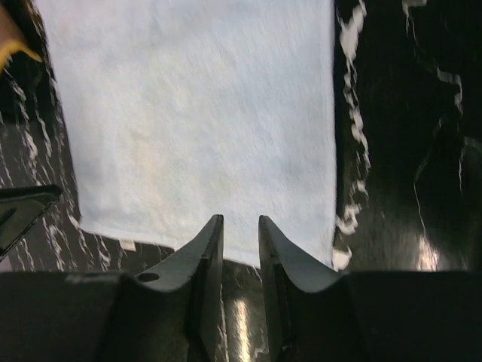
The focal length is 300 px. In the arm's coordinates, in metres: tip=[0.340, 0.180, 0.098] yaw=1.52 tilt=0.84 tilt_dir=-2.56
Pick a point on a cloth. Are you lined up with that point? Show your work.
Cloth: pixel (196, 120)
Going straight down, the gripper lands at: (309, 186)
Offset right in the image ≈ -0.106 m
Offset up in the image ≈ 0.049 m
Image right, in the arm's axes = (cos(yaw), sin(yaw)) = (cos(1.52), sin(1.52)) = (0.051, 0.999)
Image up, in the arm's axes = (-sin(yaw), cos(yaw)) = (-0.999, 0.051)
Move = offset right × image right + offset up × image up = -0.106 × (0.051, 0.999) + 0.049 × (-0.999, 0.051) = (-0.054, -0.103) m
Goal = tip + move = (0.340, 0.180) + (-0.054, -0.103) = (0.286, 0.077) m
Length of the move = √((-0.054)² + (-0.103)²) = 0.116 m
Lined up (within 0.02 m)? 0.116 ≥ 0.02, so no
